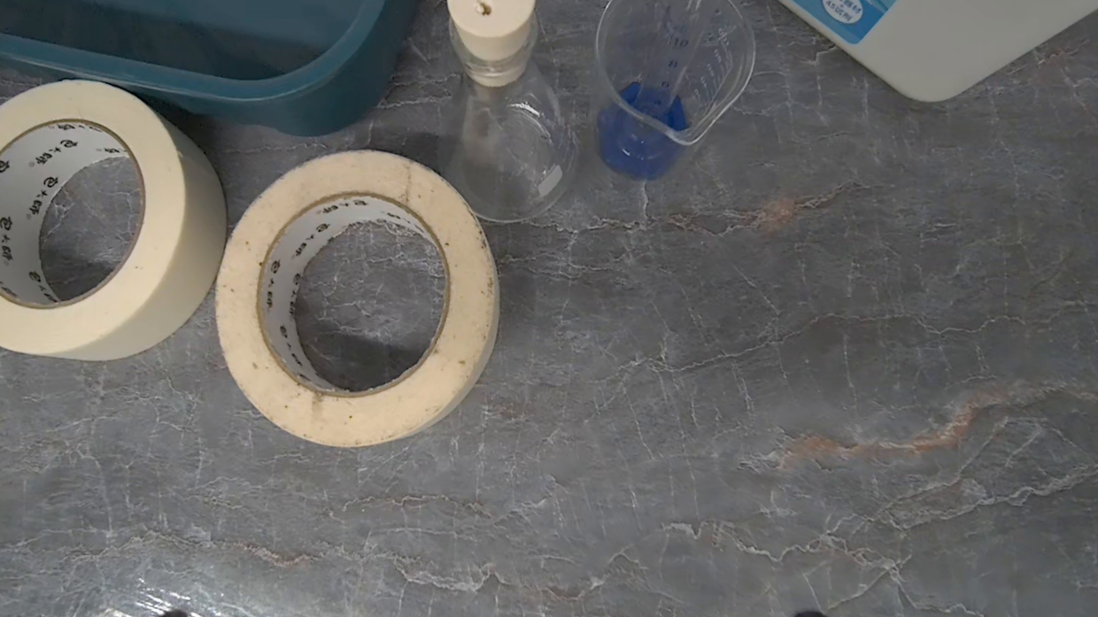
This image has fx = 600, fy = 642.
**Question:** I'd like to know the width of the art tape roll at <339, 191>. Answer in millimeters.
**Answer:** approx. 118 millimeters

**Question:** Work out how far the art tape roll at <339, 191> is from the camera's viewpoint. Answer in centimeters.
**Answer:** approx. 25.6 centimeters

